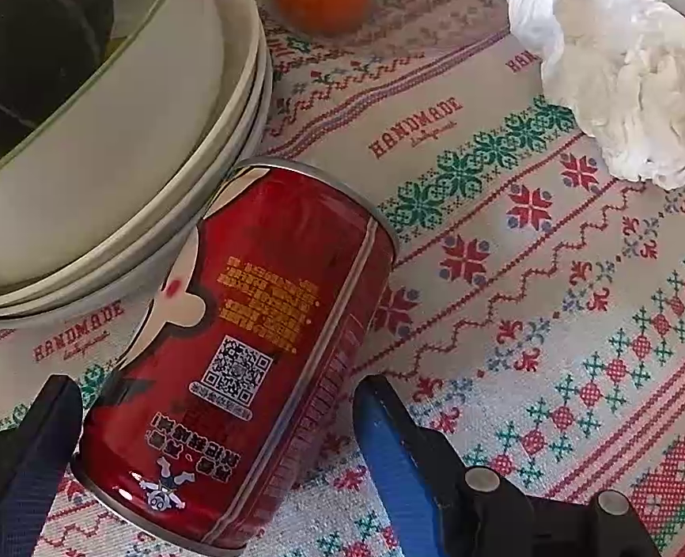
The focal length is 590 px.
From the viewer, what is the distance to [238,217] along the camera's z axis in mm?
99

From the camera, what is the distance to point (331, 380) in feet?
0.32

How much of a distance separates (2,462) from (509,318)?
132 millimetres

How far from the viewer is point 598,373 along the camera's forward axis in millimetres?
132

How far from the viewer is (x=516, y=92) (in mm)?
175

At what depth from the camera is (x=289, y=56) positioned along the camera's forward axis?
0.19 metres

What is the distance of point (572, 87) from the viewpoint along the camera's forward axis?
142 millimetres

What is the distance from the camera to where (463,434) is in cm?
13.0

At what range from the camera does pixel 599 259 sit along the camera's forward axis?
145 millimetres

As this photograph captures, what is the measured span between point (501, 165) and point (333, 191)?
0.277 feet

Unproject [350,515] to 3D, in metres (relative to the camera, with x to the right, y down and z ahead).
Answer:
(0.005, 0.064, 0.123)

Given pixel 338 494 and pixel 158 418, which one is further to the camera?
pixel 338 494

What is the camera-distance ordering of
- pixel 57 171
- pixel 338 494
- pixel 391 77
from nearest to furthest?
1. pixel 57 171
2. pixel 338 494
3. pixel 391 77

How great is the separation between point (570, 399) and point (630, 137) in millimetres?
85

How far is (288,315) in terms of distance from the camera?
0.09 m

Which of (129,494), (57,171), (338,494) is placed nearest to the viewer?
(129,494)

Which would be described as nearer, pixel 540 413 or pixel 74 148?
pixel 74 148

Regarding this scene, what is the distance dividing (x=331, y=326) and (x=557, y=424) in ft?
0.26

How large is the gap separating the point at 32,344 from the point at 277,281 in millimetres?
121

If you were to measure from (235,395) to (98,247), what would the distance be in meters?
0.06

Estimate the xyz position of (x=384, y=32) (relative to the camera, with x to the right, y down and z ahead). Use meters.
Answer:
(0.023, -0.105, 0.196)

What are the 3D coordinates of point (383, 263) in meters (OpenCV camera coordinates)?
(0.009, -0.003, 0.110)
